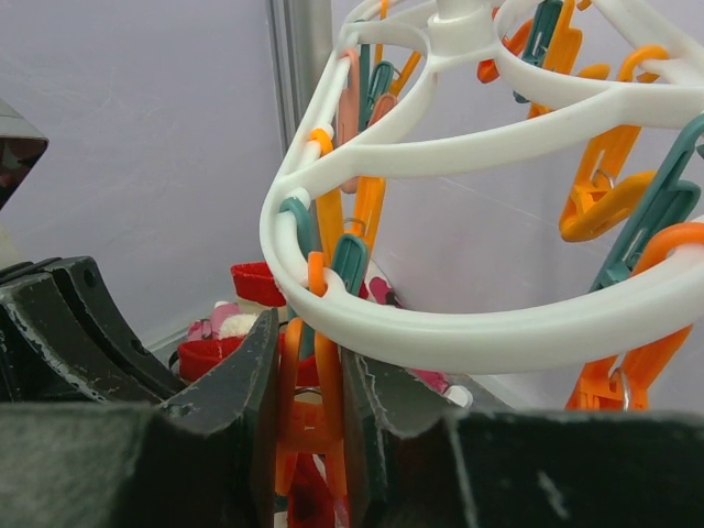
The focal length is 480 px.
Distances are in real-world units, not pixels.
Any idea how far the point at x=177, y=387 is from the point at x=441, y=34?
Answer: 16.5 centimetres
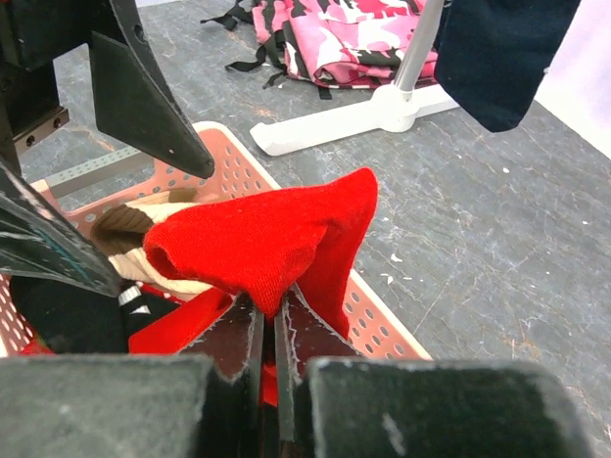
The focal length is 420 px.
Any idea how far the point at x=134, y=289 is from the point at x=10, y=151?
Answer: 15.8 centimetres
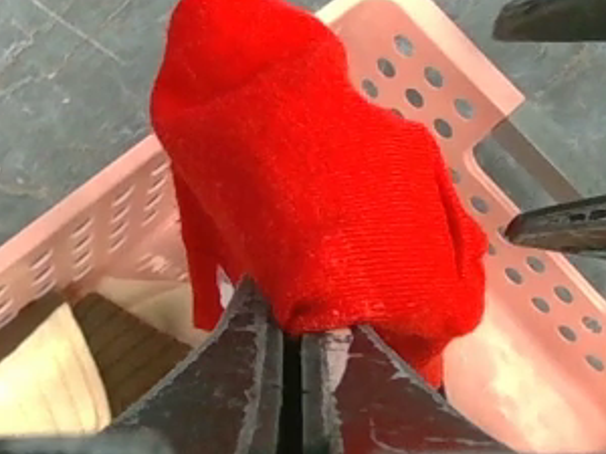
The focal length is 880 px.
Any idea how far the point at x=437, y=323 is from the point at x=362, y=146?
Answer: 2.8 centimetres
